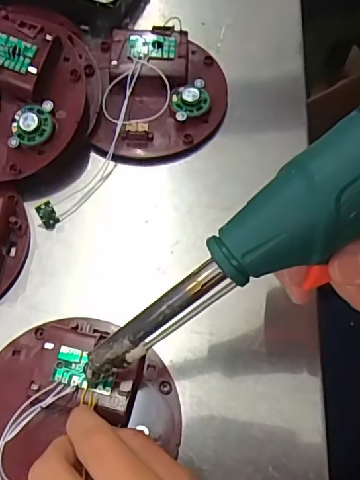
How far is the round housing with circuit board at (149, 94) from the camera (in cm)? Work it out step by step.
Edge pixels: (158, 26), (158, 164)
Physical size: about 10.4 cm
Size in the image = 164 - 26 = 138 px
Focal length: about 480 px
Depth = focal length * physical size / size in the image = 480 * 10.4 / 138 = 36.2 cm
